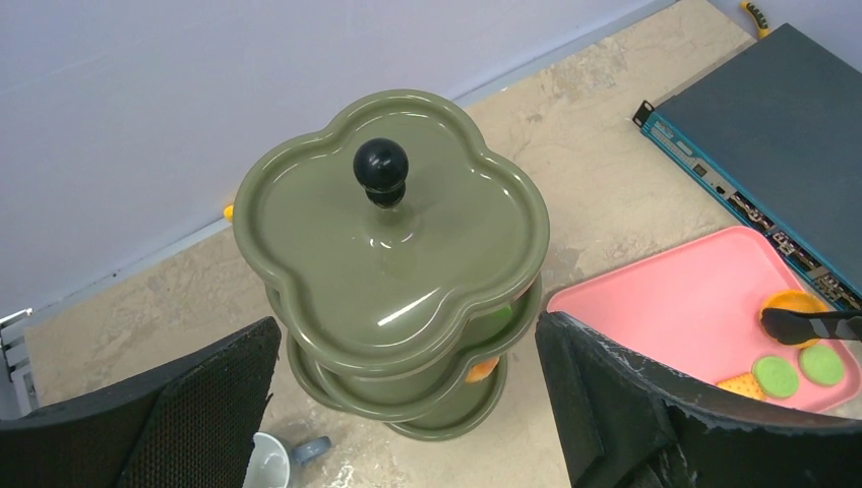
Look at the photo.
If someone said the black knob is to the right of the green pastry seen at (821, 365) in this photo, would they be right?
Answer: no
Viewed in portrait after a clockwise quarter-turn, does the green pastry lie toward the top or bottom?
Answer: bottom
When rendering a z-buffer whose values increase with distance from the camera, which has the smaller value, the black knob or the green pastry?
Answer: the black knob
